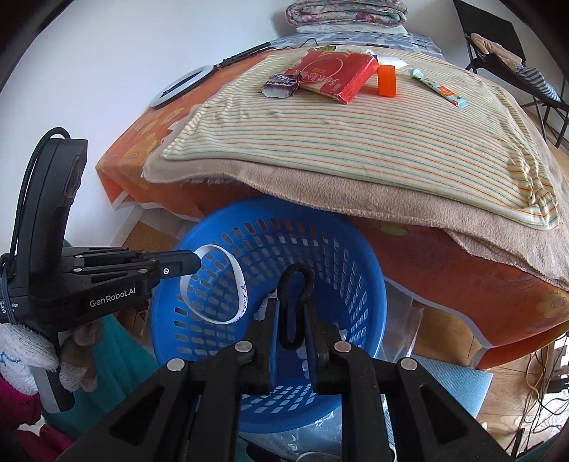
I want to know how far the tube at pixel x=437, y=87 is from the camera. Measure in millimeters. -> 193
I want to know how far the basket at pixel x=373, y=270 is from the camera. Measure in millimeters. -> 175
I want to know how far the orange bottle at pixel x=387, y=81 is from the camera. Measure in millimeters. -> 181
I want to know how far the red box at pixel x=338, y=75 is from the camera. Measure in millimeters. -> 194
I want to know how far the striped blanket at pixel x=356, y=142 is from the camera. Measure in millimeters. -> 176
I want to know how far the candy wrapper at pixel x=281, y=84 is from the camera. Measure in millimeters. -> 244
